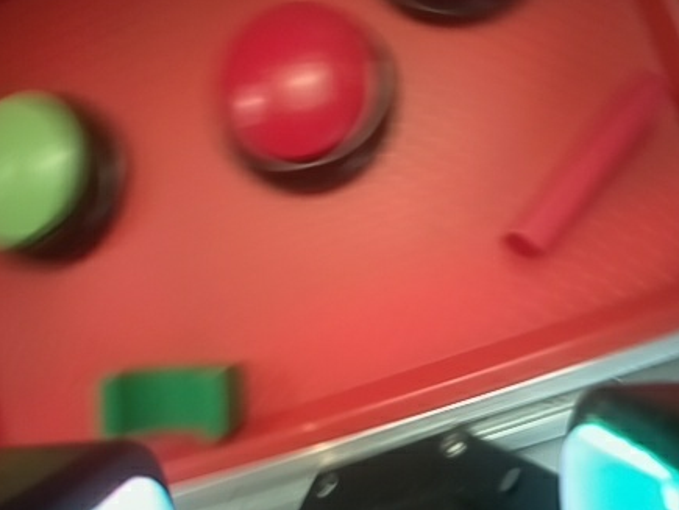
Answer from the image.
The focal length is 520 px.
Along the camera's viewing axis, the spot at (642, 287) is 9 in out.
From the lens, the spot at (442, 106) is about 10 in away.
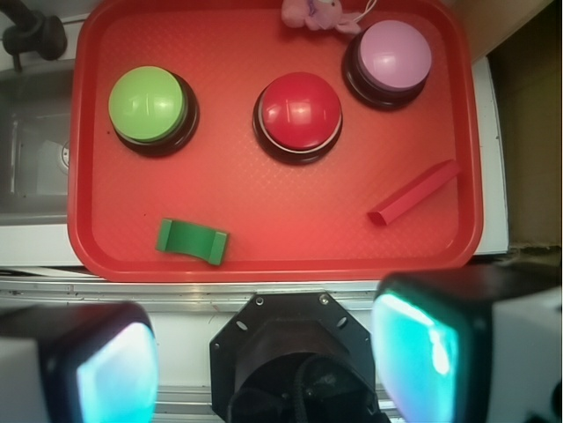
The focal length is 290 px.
Along the camera's viewing axis, the spot at (158, 190) is 11 in out.
From the lens, the spot at (351, 53) is about 11 in away.
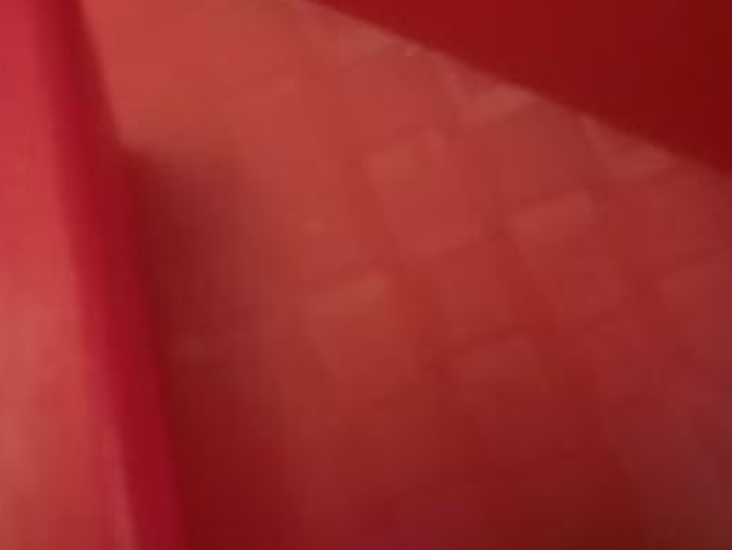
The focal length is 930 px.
Along the camera's viewing axis, the spot at (354, 419) is 3 in out.
From the lens, the spot at (374, 318) is about 3 in away.
